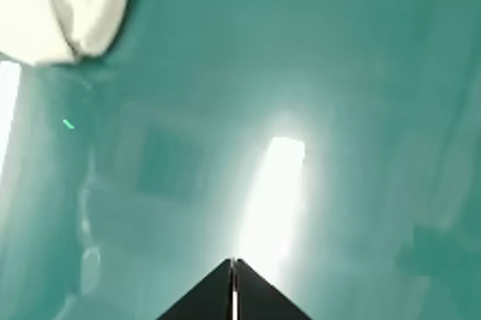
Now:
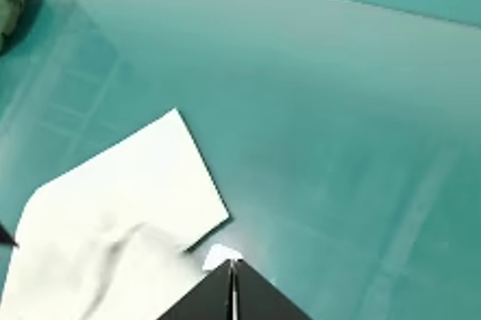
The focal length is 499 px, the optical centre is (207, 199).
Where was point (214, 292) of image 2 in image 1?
on the gripper
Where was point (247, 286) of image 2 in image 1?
on the gripper
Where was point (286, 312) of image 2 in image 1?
on the gripper
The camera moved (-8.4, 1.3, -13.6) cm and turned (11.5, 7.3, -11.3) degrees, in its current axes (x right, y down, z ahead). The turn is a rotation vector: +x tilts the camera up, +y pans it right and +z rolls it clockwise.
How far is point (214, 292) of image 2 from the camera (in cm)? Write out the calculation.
Same point in image 1: it moves with the camera, so can't triangulate
Depth: about 13.6 cm
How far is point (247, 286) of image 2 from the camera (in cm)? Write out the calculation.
Same point in image 1: it moves with the camera, so can't triangulate
Depth: about 14.5 cm
